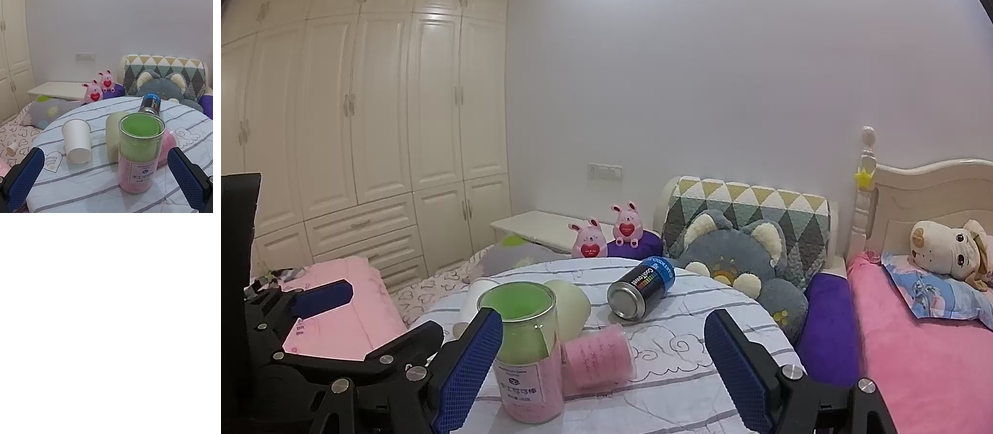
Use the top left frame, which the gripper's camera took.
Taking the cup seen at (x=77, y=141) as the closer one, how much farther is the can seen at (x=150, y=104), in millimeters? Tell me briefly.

Estimated 122 mm.

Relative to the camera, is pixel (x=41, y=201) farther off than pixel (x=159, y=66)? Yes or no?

No.

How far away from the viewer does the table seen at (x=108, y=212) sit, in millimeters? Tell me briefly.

Its depth is about 202 mm.

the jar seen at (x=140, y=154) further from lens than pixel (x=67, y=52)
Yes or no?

No.

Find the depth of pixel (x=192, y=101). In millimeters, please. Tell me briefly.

Looks like 904 mm.

